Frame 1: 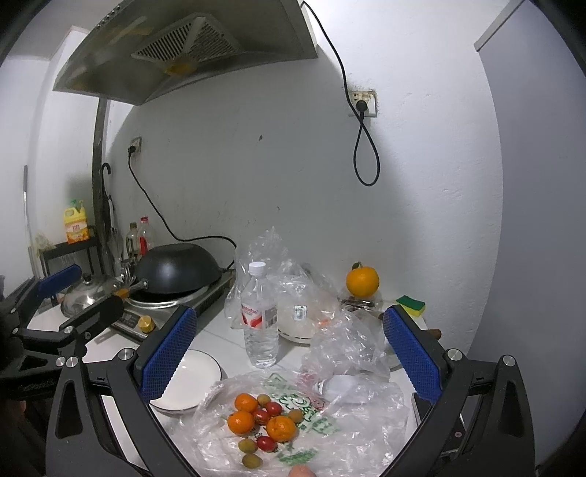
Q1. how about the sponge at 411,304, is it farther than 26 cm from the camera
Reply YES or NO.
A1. YES.

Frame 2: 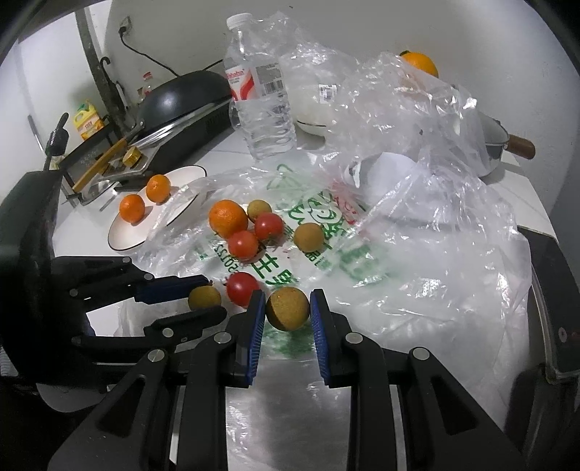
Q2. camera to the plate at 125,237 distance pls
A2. 27 cm.

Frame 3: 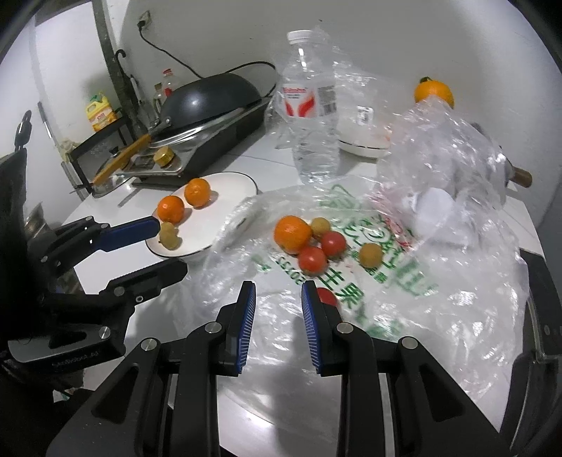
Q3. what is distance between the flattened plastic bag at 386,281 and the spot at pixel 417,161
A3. 13 cm.

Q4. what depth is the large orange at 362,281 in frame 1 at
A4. 58 cm.

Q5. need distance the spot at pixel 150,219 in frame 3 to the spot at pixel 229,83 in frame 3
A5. 46 cm.

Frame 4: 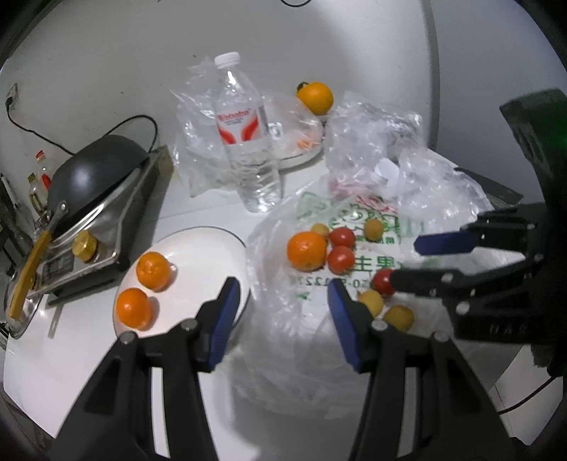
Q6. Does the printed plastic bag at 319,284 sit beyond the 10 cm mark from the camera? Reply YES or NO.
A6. YES.

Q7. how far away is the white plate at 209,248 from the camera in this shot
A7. 25 cm.

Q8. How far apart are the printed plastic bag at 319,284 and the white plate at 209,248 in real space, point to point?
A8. 14 cm.

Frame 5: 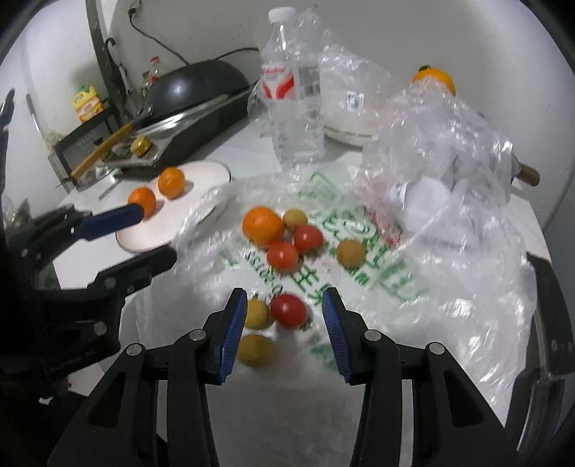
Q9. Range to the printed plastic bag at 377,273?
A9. 18 cm.

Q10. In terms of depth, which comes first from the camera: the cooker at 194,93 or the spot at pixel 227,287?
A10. The spot at pixel 227,287.

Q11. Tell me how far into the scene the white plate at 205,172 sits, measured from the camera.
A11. 31 cm.

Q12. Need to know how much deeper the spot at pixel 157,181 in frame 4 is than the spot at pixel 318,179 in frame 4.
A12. 25 cm.

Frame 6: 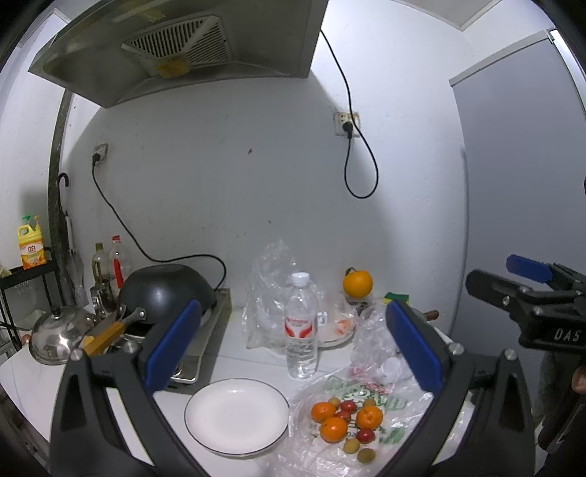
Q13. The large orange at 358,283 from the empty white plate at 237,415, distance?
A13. 50 cm.

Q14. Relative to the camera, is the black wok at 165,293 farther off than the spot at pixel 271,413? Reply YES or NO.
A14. YES.

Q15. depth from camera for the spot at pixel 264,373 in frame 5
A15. 14 cm.

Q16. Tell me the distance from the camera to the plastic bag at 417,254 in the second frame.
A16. 15 cm.

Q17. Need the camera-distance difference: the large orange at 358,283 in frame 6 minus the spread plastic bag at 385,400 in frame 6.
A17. 34 cm.

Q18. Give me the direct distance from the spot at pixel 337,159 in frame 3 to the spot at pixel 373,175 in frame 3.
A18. 7 cm.

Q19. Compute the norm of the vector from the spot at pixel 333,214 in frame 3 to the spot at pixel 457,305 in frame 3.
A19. 17 cm.

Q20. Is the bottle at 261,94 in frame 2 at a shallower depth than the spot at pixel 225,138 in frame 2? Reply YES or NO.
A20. YES.

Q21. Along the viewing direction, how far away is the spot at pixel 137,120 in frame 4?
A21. 45 cm.

